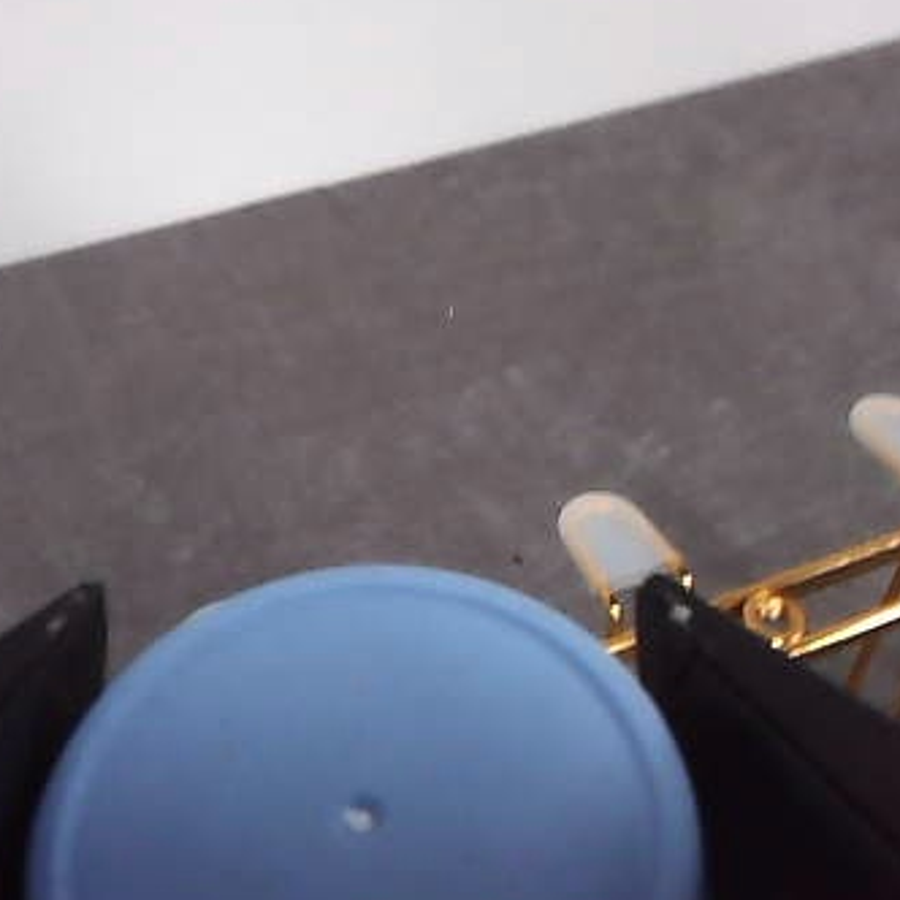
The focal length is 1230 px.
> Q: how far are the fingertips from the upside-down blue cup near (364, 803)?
3.6 centimeters
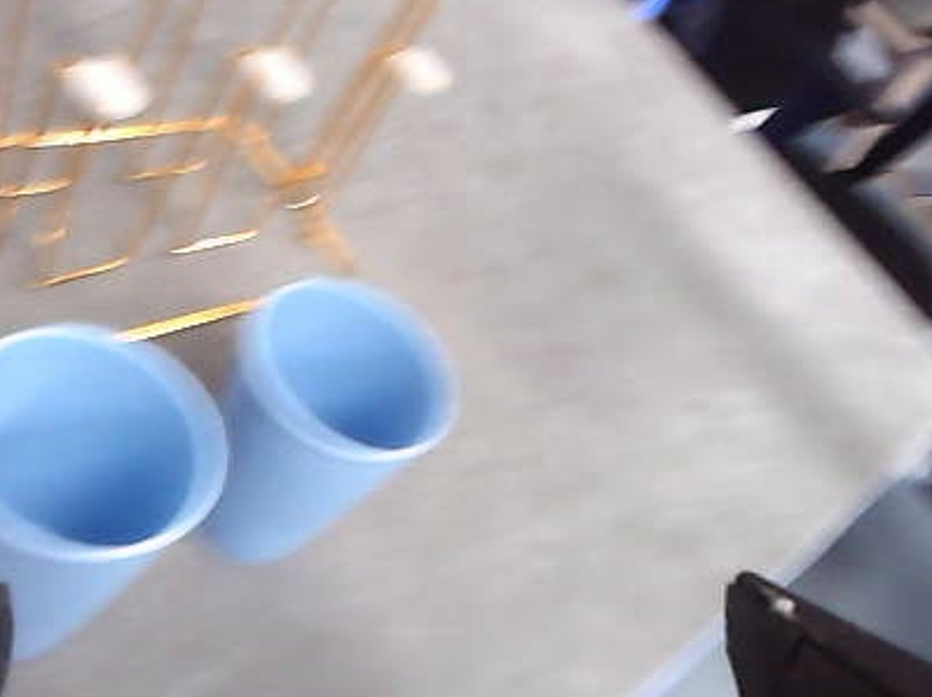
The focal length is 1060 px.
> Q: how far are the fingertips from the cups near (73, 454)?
26.8 centimeters
